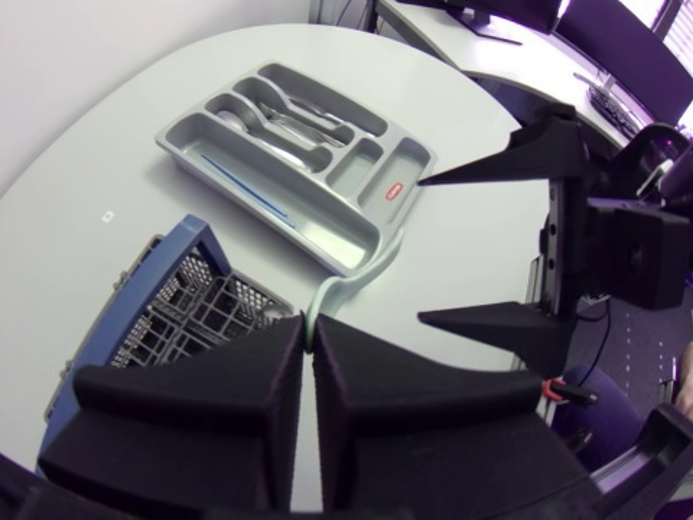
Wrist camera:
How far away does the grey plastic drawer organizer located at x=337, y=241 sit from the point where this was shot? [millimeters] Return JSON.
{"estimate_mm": 439}
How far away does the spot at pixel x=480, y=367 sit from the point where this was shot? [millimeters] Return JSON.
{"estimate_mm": 404}
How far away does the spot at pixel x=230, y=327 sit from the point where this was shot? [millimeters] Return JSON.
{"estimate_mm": 251}
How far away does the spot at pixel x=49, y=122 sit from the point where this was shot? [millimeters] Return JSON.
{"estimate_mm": 386}
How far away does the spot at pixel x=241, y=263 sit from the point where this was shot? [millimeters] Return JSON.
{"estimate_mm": 399}
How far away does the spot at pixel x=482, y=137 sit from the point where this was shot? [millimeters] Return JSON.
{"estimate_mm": 628}
